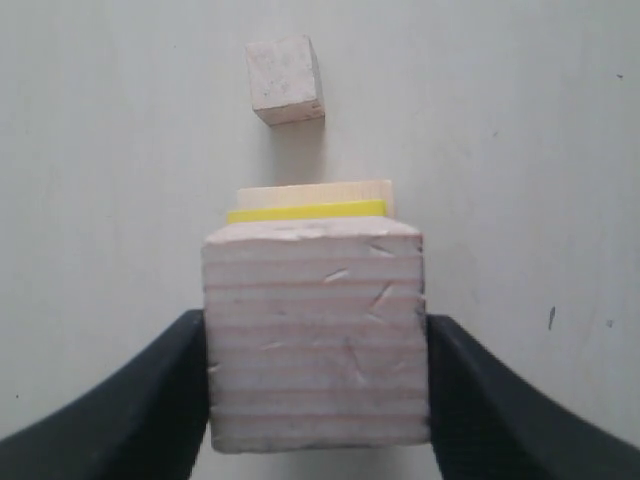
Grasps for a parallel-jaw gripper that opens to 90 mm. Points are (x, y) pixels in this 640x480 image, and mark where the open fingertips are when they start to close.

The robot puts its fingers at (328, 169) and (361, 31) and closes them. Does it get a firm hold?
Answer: No

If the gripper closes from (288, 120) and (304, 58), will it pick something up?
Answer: No

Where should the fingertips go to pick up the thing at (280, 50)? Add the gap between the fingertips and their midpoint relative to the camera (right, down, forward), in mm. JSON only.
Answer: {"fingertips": [[244, 96], [337, 80]], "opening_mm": 61, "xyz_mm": [-18, -83, 317]}

